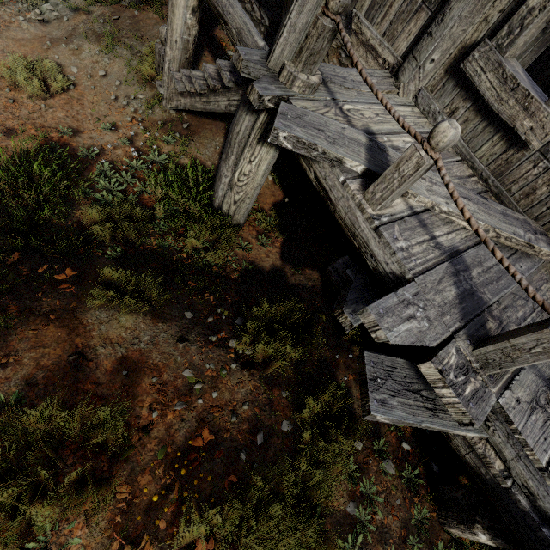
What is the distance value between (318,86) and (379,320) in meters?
2.46

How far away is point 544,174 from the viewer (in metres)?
3.14

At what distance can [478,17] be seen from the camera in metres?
3.21

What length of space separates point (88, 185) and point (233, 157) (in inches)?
90.1

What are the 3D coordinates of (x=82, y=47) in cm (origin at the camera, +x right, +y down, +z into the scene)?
(-354, -419, 507)

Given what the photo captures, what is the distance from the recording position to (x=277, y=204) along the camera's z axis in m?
5.35

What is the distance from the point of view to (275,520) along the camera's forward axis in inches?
84.8

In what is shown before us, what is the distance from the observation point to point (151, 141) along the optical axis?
4.82 meters

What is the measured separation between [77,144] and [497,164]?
610 centimetres

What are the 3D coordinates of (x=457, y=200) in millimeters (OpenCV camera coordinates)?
(1331, -542, 2004)

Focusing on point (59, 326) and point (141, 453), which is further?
point (59, 326)

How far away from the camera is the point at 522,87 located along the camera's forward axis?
3.05m

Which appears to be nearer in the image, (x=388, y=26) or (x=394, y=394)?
(x=394, y=394)

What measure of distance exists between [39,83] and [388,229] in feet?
19.4

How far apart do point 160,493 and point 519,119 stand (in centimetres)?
516

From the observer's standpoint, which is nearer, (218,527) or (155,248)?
(218,527)

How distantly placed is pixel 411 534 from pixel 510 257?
296cm

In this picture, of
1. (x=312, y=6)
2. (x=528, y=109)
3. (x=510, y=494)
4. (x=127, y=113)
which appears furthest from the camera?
(x=127, y=113)

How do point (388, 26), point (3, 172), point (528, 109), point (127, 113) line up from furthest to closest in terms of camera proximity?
point (127, 113), point (388, 26), point (3, 172), point (528, 109)

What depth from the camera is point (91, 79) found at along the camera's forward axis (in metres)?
4.97

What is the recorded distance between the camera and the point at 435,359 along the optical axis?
76.7 inches

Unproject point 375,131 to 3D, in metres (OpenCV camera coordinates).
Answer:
(1.12, -1.61, 3.08)

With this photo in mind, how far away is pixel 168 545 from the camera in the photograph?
2.01m
